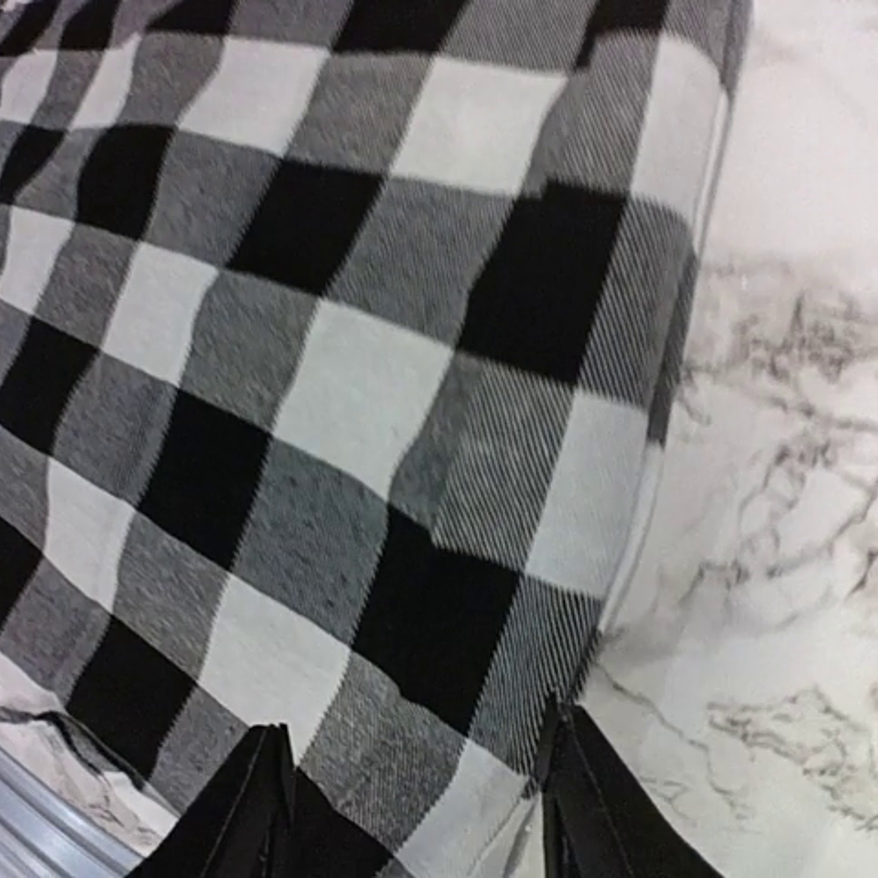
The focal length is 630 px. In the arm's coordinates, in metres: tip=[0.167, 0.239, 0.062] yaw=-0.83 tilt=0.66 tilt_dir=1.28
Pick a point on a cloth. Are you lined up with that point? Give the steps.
Cloth: at (251, 348)
Where the gripper would land if it went straight down: (465, 685)
Offset right in the picture: about -0.060 m
Offset up in the picture: about 0.083 m
Picture right, in the arm's axes = (cos(yaw), sin(yaw)) = (cos(-0.83), sin(-0.83)) = (0.675, -0.738)
Picture up, in the arm's axes = (-sin(yaw), cos(yaw)) = (0.738, 0.675)
Move = offset right * picture right + offset up * picture up = -0.060 * (0.675, -0.738) + 0.083 * (0.738, 0.675) = (0.021, 0.100) m
New position = tip + move = (0.167, 0.239) + (0.021, 0.100) = (0.188, 0.339) m
Length of the move = sqrt(0.021^2 + 0.100^2) = 0.102 m
Lined up (within 0.02 m)? 0.102 >= 0.02, so no
